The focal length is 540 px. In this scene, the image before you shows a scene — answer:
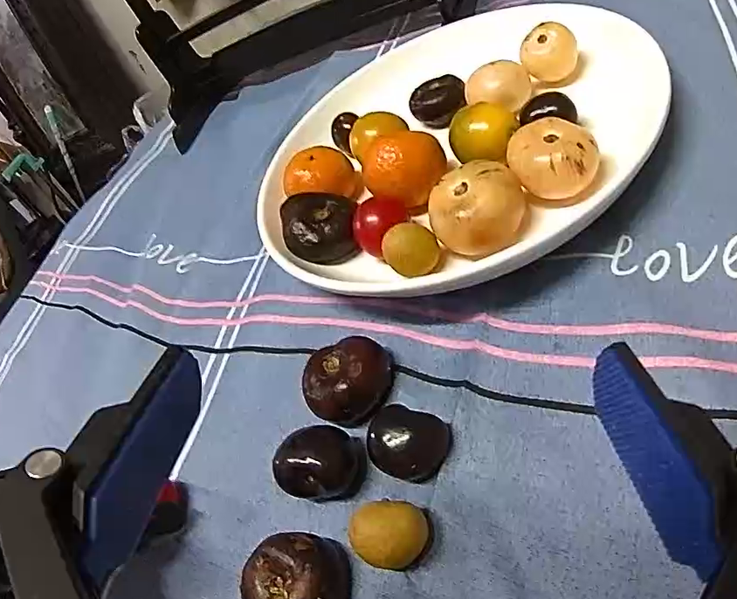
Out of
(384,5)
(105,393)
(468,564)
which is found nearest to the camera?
(468,564)

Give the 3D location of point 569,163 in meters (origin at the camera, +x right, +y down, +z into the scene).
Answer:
(0.089, -0.058, 0.219)

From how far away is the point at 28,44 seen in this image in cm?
130.9

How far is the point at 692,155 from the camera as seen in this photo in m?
0.216

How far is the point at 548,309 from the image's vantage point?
220 mm

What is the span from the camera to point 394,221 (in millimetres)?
264

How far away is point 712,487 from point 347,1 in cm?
50.9

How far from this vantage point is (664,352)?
0.176 metres

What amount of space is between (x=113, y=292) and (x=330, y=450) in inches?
11.61

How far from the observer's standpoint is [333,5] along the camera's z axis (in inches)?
18.38

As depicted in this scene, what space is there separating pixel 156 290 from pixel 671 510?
381 millimetres

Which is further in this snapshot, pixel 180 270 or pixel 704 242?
pixel 180 270

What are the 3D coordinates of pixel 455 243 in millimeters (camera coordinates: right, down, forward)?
(39, -25, 239)

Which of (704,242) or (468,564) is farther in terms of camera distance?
(704,242)

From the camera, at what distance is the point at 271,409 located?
26.4 centimetres

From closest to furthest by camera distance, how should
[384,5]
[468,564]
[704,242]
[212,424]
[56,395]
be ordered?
1. [468,564]
2. [704,242]
3. [212,424]
4. [56,395]
5. [384,5]

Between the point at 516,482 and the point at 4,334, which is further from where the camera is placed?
the point at 4,334

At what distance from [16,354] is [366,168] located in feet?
1.363

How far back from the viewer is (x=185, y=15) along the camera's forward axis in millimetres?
1295

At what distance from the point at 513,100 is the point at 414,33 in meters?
0.229

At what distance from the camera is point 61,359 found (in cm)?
40.1

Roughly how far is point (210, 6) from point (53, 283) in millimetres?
1088

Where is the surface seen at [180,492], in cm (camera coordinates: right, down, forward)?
(-9.7, 10.3, 25.7)
